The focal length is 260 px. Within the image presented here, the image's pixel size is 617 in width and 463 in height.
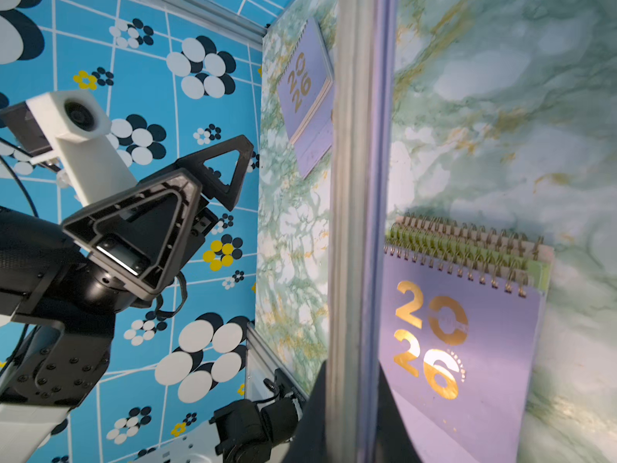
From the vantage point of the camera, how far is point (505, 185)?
0.20m

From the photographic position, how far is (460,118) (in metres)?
0.23

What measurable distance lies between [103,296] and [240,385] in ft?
2.07

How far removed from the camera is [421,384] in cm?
21.2

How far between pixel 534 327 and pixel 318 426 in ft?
0.52

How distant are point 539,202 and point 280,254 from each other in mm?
455

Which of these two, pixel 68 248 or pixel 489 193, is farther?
pixel 68 248

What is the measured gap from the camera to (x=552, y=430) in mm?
174

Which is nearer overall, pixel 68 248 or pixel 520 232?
pixel 520 232

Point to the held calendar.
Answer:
[358, 179]

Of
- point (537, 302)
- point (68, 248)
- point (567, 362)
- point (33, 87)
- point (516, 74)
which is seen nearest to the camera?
point (537, 302)

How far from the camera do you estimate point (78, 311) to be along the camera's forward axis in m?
0.27

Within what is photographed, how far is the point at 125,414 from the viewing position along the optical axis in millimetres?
650

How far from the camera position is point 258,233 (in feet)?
2.20

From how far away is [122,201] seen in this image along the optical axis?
17.9 centimetres

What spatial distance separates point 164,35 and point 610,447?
2.780 feet

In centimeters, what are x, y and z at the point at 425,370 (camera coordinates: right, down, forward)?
(9.9, 10.9, 20.9)

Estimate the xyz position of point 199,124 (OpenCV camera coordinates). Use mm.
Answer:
(-250, -237, 642)
